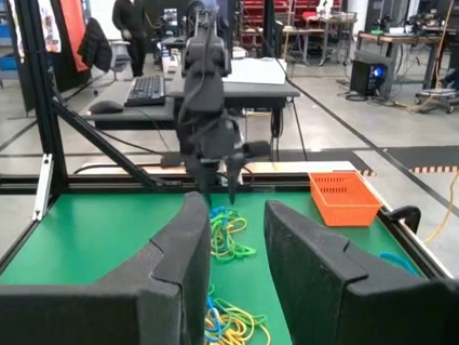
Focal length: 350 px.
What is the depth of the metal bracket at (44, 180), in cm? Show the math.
Actual span ≈ 14.7 cm
Edges: (38, 220), (49, 154)
Span in the image = √((49 - 38)² + (220 - 154)²) = 67 px
Distance = focal length × actual span / span in the image = 350 × 14.7 / 67 = 76.8 cm
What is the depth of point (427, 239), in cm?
194.7
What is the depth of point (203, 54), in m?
0.533
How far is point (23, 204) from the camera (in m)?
2.458
